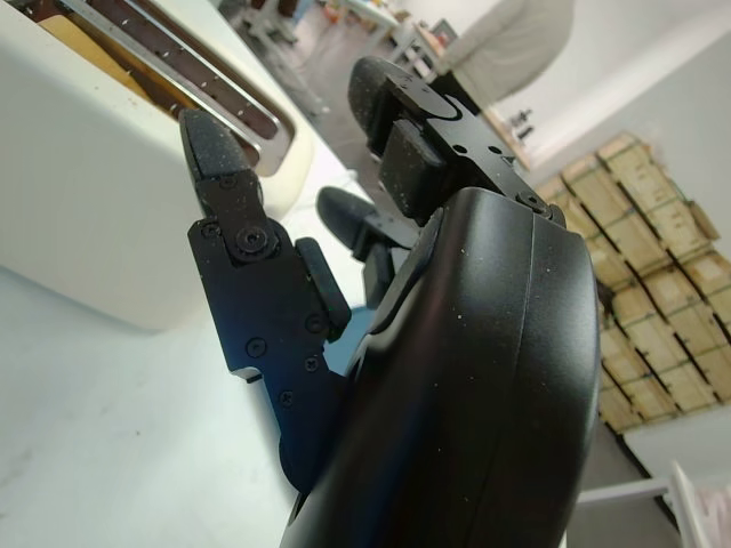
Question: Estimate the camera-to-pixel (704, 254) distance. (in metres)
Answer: Roughly 2.51 metres from the viewpoint.

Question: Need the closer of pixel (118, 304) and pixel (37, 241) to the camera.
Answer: I'd say pixel (37, 241).

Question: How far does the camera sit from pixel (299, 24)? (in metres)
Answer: It's 3.17 metres away.

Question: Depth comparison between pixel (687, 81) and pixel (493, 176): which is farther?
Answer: Pixel (687, 81) is deeper.

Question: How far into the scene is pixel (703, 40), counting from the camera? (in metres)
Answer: Approximately 2.35 metres.

